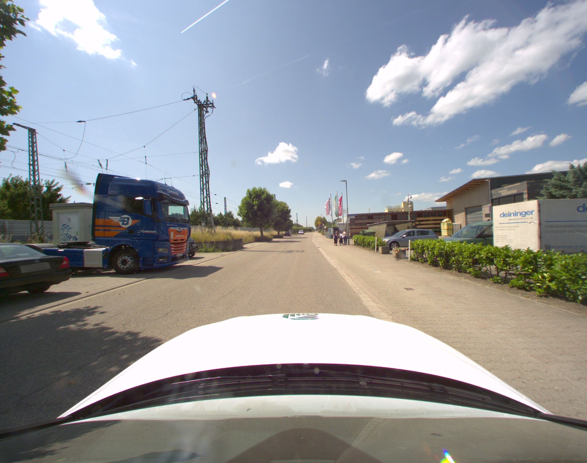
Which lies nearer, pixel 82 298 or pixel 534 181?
pixel 82 298

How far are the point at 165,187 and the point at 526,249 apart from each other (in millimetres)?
11770

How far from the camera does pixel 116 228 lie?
839 centimetres

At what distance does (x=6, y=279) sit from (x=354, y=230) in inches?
2067

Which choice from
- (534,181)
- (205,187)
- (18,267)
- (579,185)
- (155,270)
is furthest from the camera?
(534,181)

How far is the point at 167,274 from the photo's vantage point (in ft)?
28.2

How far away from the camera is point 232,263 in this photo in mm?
11287

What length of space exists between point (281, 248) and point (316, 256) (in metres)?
7.86

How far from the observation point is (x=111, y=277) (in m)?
7.91

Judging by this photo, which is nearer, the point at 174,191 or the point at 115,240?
the point at 115,240

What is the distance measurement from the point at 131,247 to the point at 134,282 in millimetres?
1913

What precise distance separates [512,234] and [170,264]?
11.8m

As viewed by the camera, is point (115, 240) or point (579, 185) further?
point (579, 185)

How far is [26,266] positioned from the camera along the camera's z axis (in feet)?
16.6

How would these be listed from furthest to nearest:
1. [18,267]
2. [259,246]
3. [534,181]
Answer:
[534,181]
[259,246]
[18,267]

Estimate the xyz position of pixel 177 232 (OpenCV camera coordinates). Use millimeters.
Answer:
(-5174, 85, 9459)

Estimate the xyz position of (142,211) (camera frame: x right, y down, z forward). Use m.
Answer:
(-5.68, -0.67, 8.06)

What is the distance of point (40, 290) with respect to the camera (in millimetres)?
5901

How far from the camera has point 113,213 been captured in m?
8.40

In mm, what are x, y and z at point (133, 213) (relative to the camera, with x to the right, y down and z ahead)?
(-6275, -626, 8425)

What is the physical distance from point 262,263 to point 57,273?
22.5 feet

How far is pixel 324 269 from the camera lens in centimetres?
879

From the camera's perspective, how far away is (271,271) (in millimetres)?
8545
